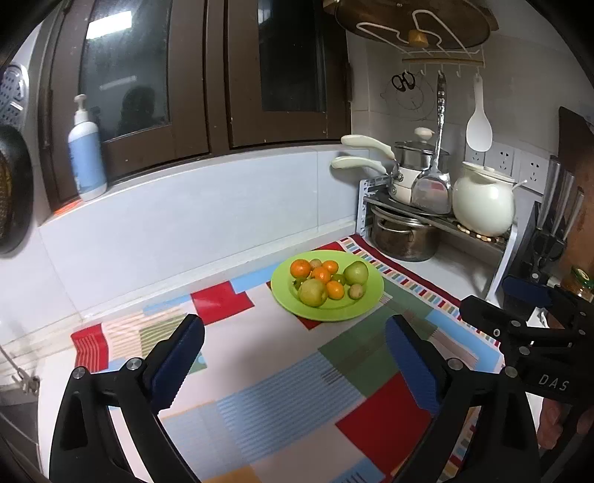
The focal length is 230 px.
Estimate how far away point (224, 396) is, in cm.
25.3
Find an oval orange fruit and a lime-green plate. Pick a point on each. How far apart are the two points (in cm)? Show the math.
Oval orange fruit: at (300, 267), depth ≈ 45.7 cm
Lime-green plate: at (335, 311), depth ≈ 38.1 cm
Offset across the image ≈ 9.3 cm
Depth offset = 45.7 - 38.1 = 7.6 cm
Straight-line distance = √(offset across the image² + depth offset²) = √(9.3² + 7.6²) = 12.0 cm
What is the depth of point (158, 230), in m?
0.350
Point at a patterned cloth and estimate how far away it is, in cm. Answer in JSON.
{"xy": [285, 398], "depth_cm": 25.3}
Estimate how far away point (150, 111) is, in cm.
30.7
